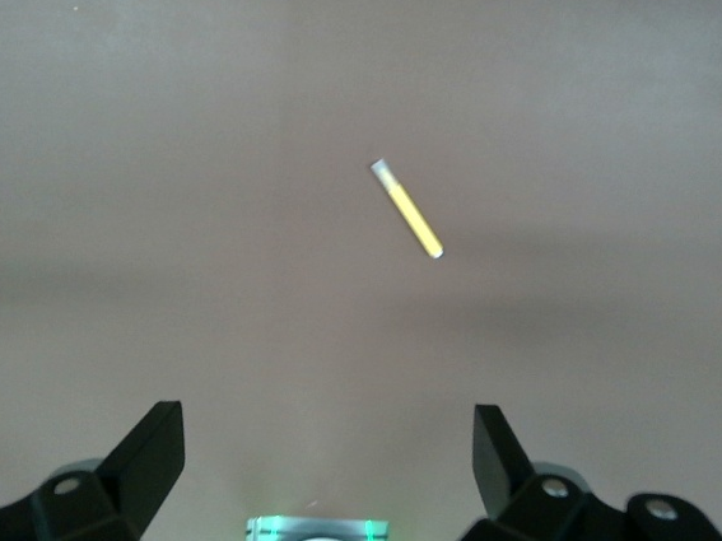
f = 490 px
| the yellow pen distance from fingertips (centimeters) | 41.7 |
